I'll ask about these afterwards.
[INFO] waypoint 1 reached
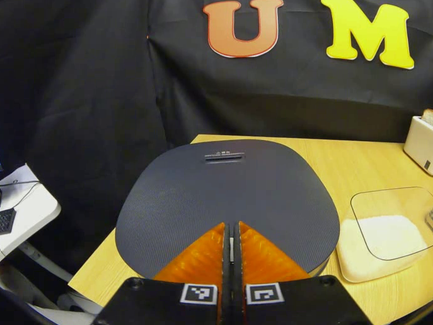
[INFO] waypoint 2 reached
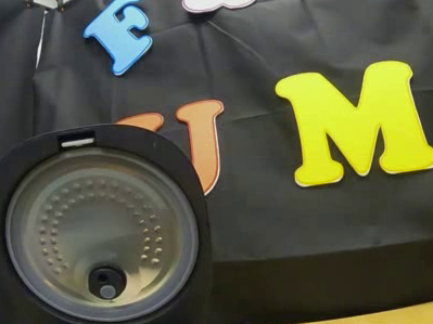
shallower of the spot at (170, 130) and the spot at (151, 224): the spot at (151, 224)
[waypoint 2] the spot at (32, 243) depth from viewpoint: 11.9 in
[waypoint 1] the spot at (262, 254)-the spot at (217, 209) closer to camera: the spot at (262, 254)
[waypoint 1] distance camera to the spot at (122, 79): 29.1 in
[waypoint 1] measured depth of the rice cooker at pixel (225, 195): 7.7 in
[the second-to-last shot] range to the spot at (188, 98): 32.8 in
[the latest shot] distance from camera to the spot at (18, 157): 10.9 in
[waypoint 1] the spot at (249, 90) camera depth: 27.1 in
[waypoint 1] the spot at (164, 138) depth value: 40.0 in
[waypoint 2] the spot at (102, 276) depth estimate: 12.3 in
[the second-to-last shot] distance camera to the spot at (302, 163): 8.8 in
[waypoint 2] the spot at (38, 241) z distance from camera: 12.0 in
